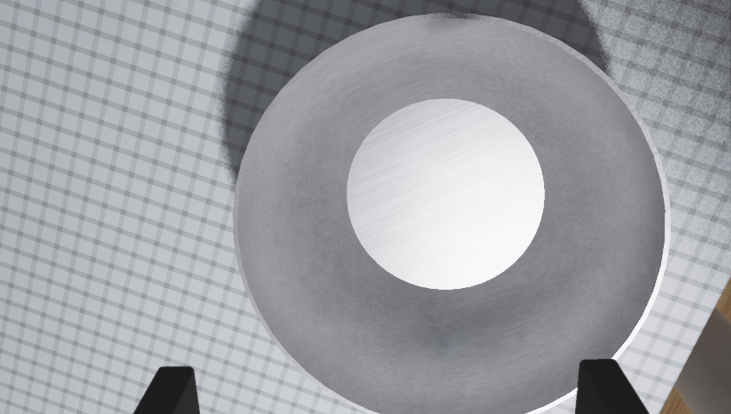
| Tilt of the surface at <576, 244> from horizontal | 48 degrees |
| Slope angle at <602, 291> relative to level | 67 degrees |
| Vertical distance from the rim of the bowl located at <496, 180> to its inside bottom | 2.9 inches |
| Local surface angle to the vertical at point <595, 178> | 38 degrees |
